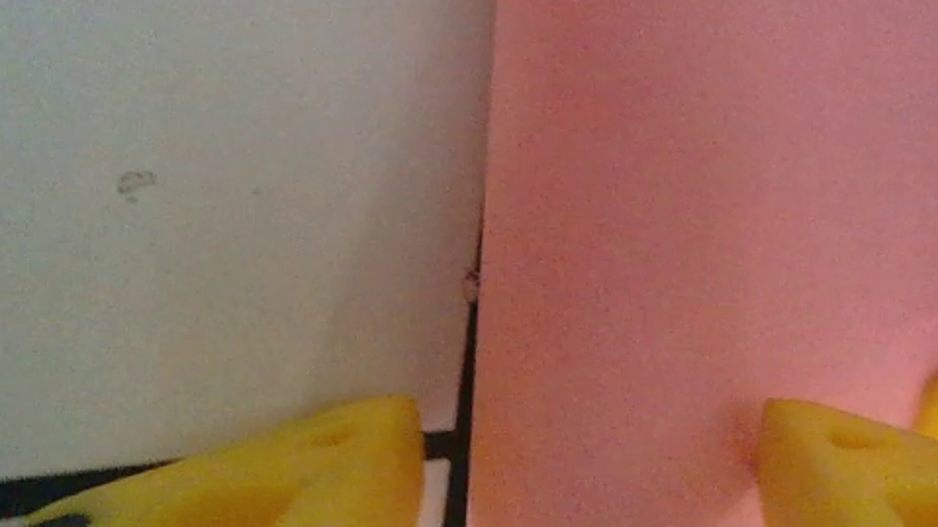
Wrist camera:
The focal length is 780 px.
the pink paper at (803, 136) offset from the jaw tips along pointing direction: 0.011 m
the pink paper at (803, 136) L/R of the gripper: right
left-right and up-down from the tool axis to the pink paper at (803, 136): 0.025 m right, then 0.035 m up
